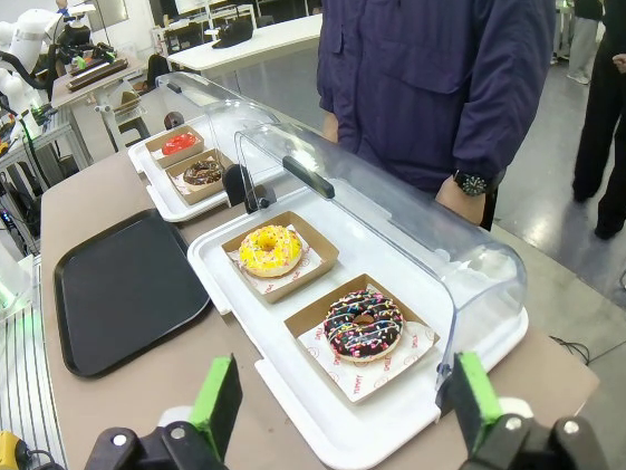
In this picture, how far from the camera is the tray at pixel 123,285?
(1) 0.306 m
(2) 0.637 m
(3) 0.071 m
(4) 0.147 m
(2) 0.637 m
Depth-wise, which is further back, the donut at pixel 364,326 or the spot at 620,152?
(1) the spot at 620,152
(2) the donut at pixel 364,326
(1) the spot at 620,152
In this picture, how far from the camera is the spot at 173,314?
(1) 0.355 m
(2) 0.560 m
(2) 0.560 m
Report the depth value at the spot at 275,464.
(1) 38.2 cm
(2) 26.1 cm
(1) 38.2 cm
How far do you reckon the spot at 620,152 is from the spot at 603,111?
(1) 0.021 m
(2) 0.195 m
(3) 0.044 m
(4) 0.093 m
(2) 0.195 m
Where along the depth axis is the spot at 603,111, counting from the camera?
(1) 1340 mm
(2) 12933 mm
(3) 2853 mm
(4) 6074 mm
(1) 1340 mm
